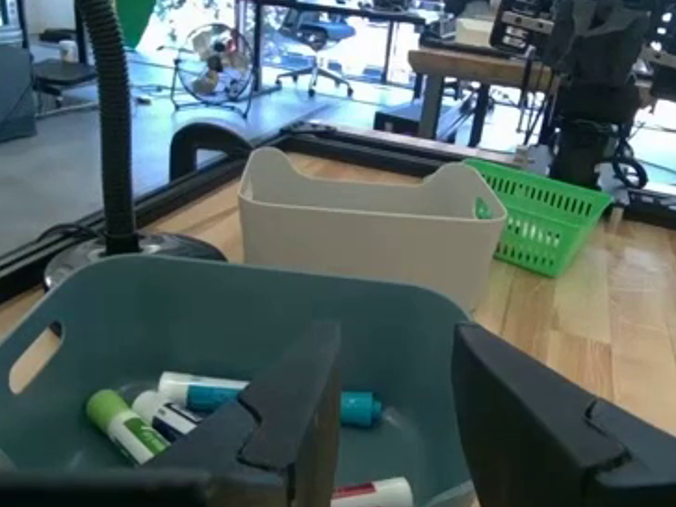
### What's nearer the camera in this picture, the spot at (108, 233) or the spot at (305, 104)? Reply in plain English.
The spot at (108, 233) is closer.

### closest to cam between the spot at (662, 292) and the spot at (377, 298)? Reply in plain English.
the spot at (377, 298)

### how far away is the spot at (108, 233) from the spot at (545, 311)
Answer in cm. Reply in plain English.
I get 34.3 centimetres.

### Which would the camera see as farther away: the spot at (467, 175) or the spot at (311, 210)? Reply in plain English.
The spot at (467, 175) is farther.

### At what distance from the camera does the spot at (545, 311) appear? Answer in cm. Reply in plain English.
It's 48.2 centimetres away.

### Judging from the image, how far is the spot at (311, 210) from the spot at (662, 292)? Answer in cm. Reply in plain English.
I get 33.6 centimetres.

